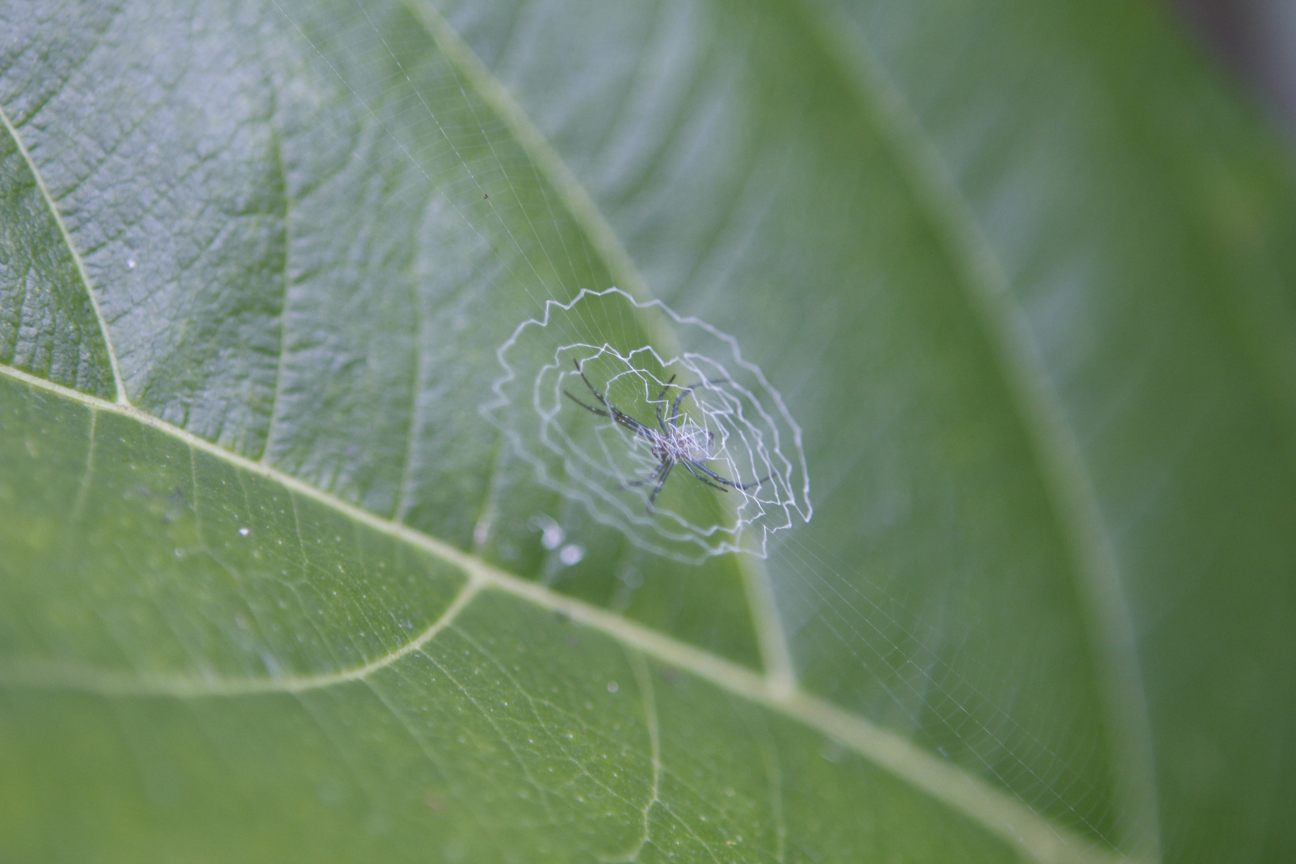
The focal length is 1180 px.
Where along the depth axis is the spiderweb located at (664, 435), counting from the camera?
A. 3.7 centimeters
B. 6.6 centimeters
B
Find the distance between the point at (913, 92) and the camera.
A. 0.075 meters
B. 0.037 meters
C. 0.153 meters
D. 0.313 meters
A
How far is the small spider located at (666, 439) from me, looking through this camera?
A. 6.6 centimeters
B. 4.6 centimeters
A
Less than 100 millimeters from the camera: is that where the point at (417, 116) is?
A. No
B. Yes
B
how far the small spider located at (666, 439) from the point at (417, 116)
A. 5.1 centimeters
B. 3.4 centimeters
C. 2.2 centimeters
C
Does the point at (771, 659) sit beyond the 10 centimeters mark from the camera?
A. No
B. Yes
A
